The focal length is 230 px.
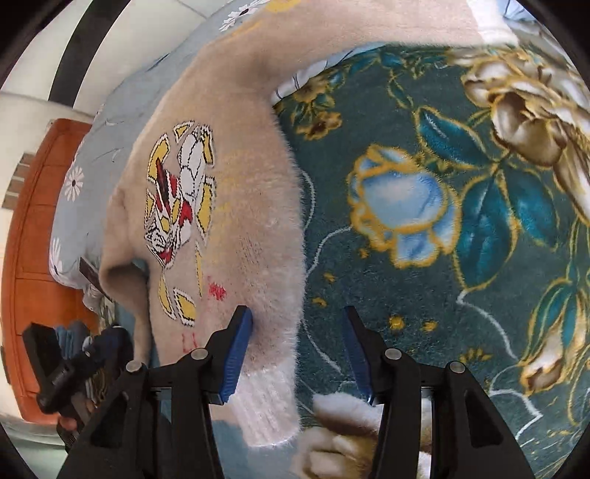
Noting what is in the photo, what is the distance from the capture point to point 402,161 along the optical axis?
128 millimetres

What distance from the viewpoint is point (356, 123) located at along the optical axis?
152 millimetres

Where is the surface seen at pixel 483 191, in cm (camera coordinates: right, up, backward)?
(11.1, 3.7, -9.5)

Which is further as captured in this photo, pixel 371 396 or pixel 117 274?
pixel 117 274

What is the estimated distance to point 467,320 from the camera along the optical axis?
0.09 meters

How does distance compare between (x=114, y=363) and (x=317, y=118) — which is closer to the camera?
(x=317, y=118)

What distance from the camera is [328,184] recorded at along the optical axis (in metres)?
0.16

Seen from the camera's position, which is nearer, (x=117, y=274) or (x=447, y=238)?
(x=447, y=238)

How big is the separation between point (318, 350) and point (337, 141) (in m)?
0.15

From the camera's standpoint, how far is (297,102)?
0.19 m

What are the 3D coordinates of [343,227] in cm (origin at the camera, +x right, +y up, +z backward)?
(3.3, 1.7, -14.7)

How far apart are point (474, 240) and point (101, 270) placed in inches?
17.38

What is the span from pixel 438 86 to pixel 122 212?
17.40 inches

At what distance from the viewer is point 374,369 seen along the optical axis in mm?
71

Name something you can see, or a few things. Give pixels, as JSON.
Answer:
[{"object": "orange-brown wooden headboard", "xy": [33, 239]}]

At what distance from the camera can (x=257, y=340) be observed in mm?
127

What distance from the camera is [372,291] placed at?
0.426 ft

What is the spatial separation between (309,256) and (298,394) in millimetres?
107
